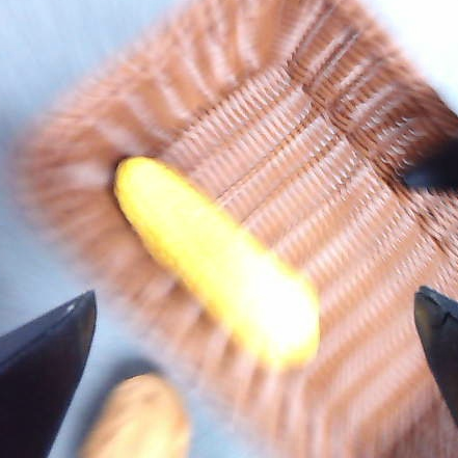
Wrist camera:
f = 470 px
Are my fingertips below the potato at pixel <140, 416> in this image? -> No.
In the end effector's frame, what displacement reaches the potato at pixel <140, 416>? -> Head 2.7 in left, 5.5 in down and 4.1 in forward.
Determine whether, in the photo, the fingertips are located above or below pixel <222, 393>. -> In the photo, the fingertips are above pixel <222, 393>.
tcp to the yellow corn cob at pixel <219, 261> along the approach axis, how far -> About 5.4 in along the axis.
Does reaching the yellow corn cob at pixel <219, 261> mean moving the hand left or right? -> Looks like left.
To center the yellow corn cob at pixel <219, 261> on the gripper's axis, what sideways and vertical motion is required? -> The in-plane displacement from the gripper axis to the yellow corn cob at pixel <219, 261> amounts to 0.9 in left and 2.2 in down.
